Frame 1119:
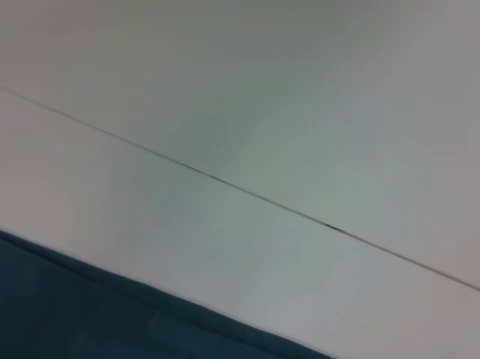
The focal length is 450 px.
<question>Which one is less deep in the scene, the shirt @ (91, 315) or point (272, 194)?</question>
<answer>the shirt @ (91, 315)</answer>
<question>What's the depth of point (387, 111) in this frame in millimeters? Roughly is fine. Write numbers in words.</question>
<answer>four hundred seventy-two millimetres</answer>
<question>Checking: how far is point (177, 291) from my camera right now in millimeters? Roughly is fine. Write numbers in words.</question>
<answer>three hundred twenty-seven millimetres</answer>
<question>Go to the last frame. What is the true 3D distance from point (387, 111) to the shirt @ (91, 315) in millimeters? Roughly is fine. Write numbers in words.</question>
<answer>three hundred forty millimetres</answer>
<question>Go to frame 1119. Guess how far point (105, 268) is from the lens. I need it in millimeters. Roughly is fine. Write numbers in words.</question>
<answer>three hundred thirty-nine millimetres</answer>
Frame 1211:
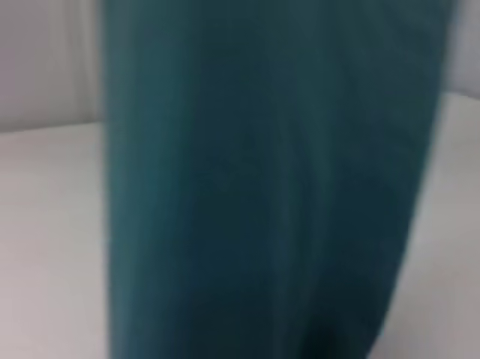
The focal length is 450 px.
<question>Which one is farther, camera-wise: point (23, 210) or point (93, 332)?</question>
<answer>point (23, 210)</answer>
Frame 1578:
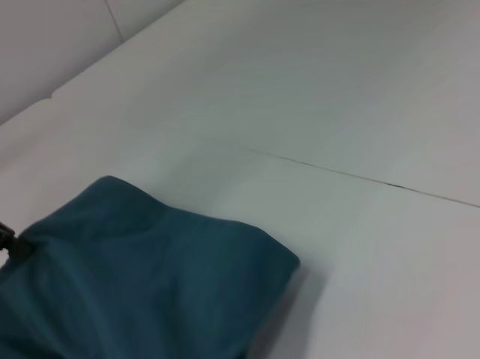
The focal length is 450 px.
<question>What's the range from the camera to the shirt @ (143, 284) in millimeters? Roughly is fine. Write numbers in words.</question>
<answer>four hundred twenty-eight millimetres</answer>
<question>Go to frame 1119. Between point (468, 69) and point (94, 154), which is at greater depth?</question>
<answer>point (468, 69)</answer>
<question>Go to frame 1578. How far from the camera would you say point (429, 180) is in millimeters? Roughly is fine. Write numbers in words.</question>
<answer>four hundred seventy-eight millimetres</answer>
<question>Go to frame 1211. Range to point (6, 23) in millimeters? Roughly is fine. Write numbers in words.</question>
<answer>five hundred twenty millimetres</answer>
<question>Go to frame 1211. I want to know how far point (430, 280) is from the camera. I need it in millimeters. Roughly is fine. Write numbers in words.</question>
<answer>three hundred seventy-two millimetres</answer>
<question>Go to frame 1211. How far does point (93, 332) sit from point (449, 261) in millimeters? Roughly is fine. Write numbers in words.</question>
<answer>two hundred ninety-six millimetres</answer>
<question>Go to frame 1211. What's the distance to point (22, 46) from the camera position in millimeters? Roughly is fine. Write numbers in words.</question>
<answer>five hundred forty millimetres</answer>
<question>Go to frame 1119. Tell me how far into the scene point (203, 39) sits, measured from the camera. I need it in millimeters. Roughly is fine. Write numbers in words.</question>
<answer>five hundred sixty millimetres</answer>
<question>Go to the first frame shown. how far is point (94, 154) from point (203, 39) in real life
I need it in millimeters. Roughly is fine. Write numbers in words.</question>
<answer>two hundred twenty-four millimetres</answer>
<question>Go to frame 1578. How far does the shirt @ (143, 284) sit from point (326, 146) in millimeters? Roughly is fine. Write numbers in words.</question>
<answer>two hundred seventy-seven millimetres</answer>
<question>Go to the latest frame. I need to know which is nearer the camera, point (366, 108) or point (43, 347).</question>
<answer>point (43, 347)</answer>
